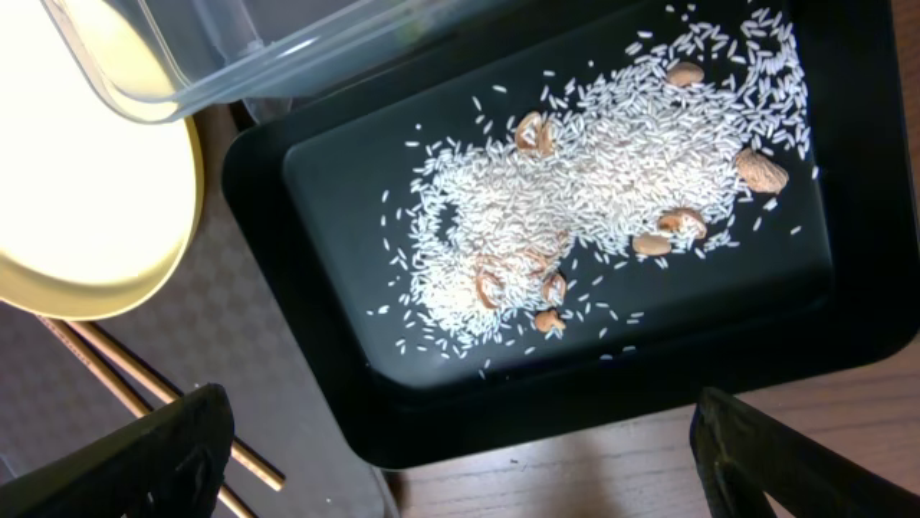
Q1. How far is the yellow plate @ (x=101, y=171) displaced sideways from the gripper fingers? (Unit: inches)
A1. left: 7.9

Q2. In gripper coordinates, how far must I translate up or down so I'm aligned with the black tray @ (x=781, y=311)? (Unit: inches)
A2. down: 2.1

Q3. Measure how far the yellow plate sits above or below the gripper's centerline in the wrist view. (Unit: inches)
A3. up: 0.3

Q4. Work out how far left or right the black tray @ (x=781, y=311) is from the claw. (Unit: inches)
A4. right: 6.6

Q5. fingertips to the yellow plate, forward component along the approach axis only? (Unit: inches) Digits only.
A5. 7.2

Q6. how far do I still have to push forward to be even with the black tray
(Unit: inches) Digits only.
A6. 5.3

